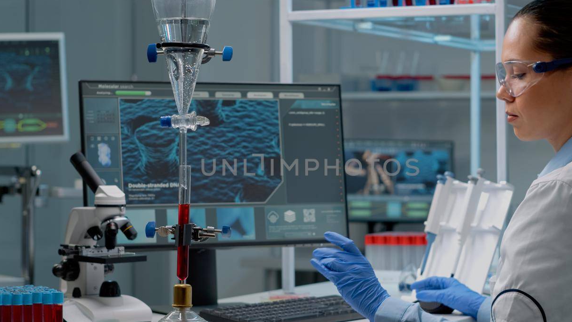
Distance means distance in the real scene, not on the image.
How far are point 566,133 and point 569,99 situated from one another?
0.06m

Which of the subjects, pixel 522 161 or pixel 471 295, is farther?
pixel 522 161

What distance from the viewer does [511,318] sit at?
1.25 metres

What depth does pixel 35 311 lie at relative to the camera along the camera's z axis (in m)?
1.44

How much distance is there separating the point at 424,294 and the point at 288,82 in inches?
31.4

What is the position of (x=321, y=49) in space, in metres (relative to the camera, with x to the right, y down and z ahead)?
(0.20, -0.64, 4.78)

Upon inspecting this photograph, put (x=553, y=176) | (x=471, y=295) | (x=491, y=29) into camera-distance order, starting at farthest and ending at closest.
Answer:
(x=491, y=29) > (x=471, y=295) > (x=553, y=176)

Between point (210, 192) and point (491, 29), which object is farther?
point (491, 29)

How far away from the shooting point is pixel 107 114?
6.07ft

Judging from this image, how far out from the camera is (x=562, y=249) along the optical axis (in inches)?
49.1

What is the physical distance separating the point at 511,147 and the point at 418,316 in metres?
2.76

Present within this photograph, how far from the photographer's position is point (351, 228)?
4323 mm

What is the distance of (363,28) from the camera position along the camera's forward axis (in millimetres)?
2430

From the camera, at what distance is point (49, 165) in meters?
4.57

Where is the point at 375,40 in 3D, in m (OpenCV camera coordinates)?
(0.50, -0.68, 4.71)

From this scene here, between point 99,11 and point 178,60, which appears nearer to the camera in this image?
point 178,60

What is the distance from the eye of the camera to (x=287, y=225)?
1.98 metres

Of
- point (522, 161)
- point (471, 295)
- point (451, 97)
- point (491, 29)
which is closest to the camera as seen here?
point (471, 295)

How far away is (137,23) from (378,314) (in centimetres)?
358

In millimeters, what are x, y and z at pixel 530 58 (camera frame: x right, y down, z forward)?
(420, -175, 1425)

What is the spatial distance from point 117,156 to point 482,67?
3.00 meters

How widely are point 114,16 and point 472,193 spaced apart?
10.3ft

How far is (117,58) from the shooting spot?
4.75m
